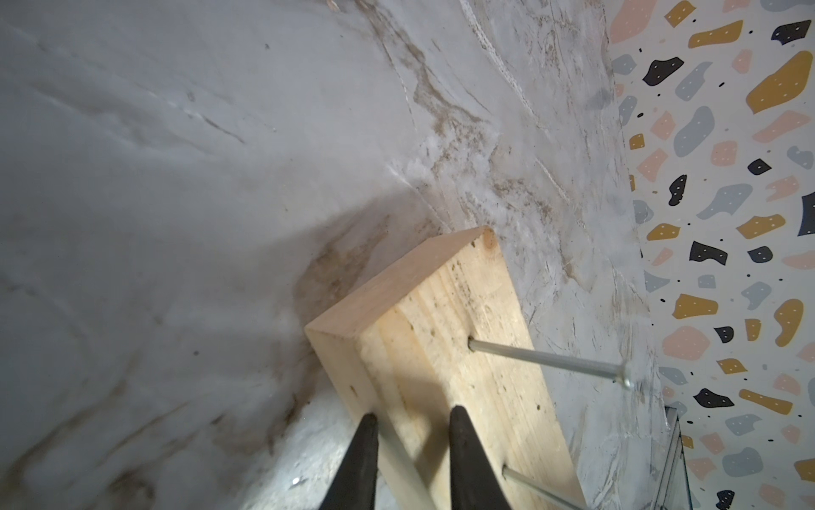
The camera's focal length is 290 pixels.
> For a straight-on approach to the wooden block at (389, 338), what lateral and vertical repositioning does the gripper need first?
0.004 metres left and 0.033 metres up
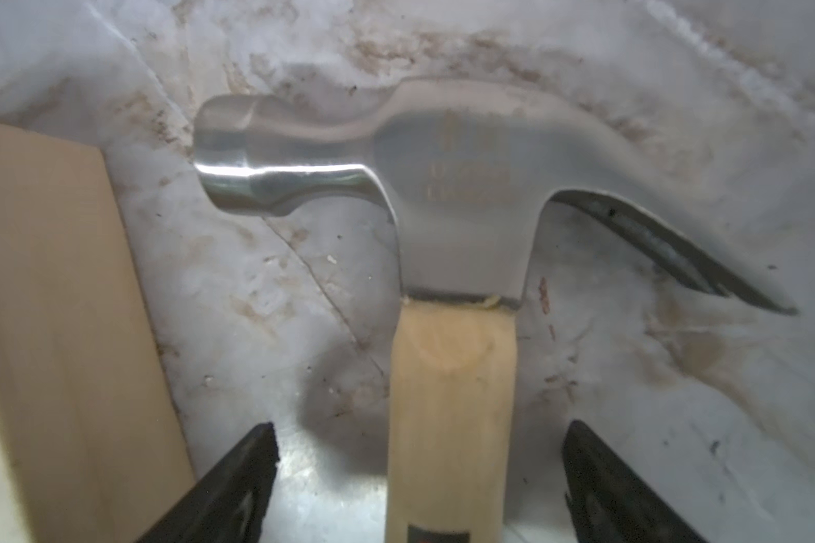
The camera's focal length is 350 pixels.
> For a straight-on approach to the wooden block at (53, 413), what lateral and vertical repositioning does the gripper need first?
0.083 metres left and 0.021 metres up
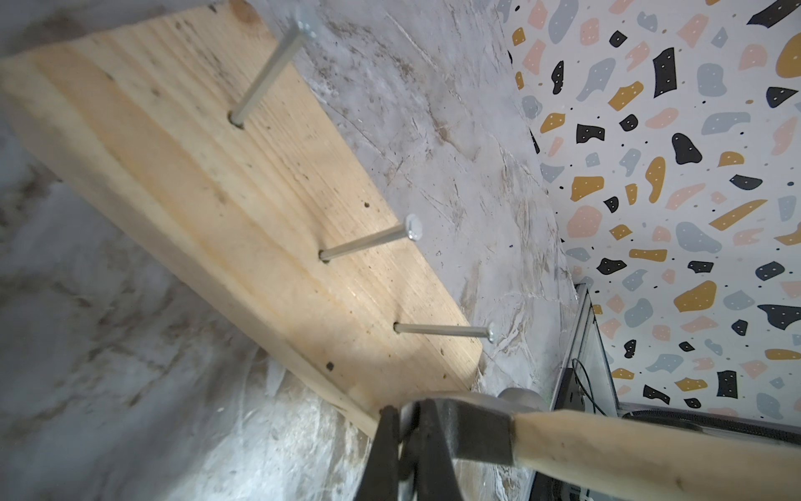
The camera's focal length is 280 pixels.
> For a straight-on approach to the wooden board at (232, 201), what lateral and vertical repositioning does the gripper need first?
0.052 metres left and 0.064 metres up
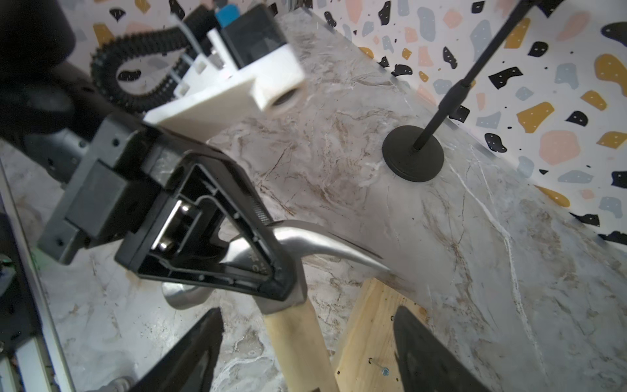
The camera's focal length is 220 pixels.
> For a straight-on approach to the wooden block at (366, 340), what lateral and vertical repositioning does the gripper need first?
0.070 metres right and 0.181 metres down
